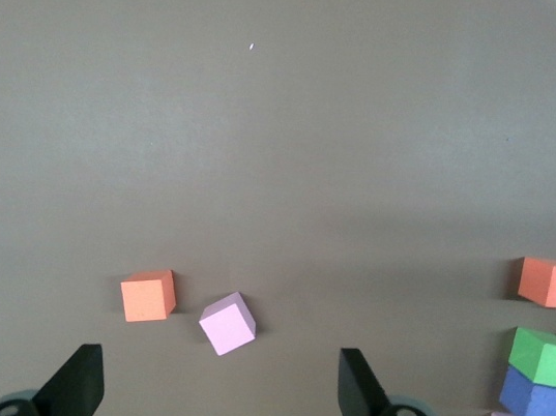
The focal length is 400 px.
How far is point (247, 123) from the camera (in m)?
0.60
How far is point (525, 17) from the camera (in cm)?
56.8
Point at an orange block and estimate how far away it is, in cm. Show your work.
Position in the image: (147, 291)
Endpoints: (123, 299), (174, 293)
Size in the image = √((174 - 123)² + (299 - 293)²) = 51 px
Actual size ≈ 7.5 cm
Distance = focal length · actual size / size in the image = 400 · 7.5 / 51 = 58.8 cm
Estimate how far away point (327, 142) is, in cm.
60.2
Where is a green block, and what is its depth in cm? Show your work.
Position in the image: (540, 355)
Endpoints: (539, 384), (550, 333)
Size in the image = √((550 - 539)² + (384 - 333)²) = 52 px
Actual size ≈ 7.9 cm
Distance = focal length · actual size / size in the image = 400 · 7.9 / 52 = 60.8 cm
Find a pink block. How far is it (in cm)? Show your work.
Position in the image: (226, 321)
Endpoints: (216, 303), (239, 346)
Size in the image = √((239 - 216)² + (346 - 303)²) = 49 px
Actual size ≈ 7.0 cm
Distance = focal length · actual size / size in the image = 400 · 7.0 / 49 = 57.1 cm
